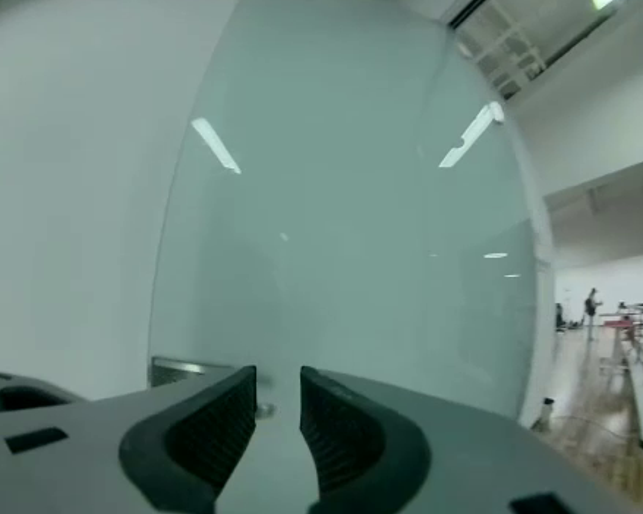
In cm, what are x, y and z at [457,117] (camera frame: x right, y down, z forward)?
(45.2, -43.8, 60.9)

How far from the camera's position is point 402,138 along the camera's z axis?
539mm

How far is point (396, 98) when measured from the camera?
0.561 m

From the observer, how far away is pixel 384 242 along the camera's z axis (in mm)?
487

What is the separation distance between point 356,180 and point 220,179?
30.1 cm

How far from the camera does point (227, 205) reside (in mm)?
421

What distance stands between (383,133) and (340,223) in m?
0.277

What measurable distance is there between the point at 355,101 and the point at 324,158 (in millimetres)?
214

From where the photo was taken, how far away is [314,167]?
470 millimetres

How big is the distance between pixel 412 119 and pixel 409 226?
0.322m

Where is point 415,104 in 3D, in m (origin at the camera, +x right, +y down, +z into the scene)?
(0.292, -0.445, 0.574)

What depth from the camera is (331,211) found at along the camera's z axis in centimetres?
46.6

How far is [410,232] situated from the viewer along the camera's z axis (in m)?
0.508

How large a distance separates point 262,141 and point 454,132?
57.0 cm

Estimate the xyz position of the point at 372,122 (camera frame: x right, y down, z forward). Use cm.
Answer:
(14.2, -34.5, 52.5)

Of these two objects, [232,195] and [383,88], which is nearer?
[232,195]

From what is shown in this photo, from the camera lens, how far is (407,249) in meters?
0.500

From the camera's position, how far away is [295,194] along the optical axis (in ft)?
1.484

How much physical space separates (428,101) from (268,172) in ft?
1.839
